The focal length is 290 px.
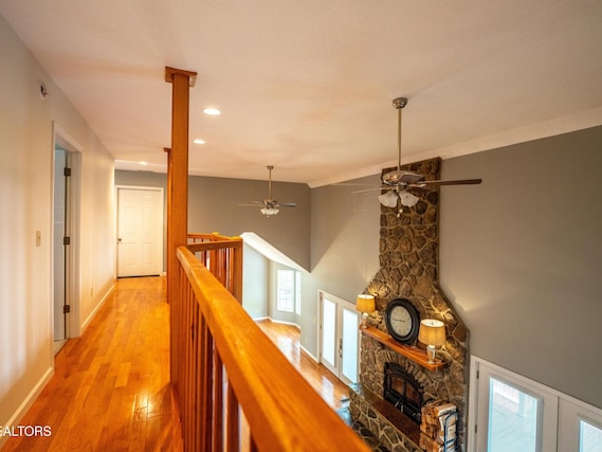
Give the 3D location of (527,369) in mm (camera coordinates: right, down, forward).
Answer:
(2517, 1603, 3317)

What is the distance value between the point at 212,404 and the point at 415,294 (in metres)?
4.36

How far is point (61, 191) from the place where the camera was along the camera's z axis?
9.73 ft

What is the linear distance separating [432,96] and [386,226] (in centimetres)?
301

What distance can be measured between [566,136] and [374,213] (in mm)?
3011

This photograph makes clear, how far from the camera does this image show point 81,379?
6.92 ft

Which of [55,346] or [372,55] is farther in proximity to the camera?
[55,346]

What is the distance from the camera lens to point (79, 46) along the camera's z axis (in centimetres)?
180

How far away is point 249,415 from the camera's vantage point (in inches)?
16.5

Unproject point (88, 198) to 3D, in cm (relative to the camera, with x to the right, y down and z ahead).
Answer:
(-238, -31, 321)

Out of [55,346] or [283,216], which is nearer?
[55,346]

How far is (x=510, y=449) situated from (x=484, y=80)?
4149 mm

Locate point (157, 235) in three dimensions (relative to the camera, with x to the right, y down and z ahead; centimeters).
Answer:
(-329, 22, 658)

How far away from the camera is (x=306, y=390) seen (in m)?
0.40

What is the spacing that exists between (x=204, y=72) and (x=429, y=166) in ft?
11.4

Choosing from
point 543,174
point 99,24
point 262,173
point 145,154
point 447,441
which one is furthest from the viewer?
point 262,173

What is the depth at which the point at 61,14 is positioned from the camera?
5.00 ft

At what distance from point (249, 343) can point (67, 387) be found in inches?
91.0

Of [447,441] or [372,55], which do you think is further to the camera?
[447,441]

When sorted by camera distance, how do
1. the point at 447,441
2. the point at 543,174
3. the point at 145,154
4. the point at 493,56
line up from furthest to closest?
the point at 145,154 → the point at 447,441 → the point at 543,174 → the point at 493,56

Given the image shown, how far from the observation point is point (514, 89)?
7.71 ft

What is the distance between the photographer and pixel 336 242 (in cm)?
679

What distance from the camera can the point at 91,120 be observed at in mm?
3109
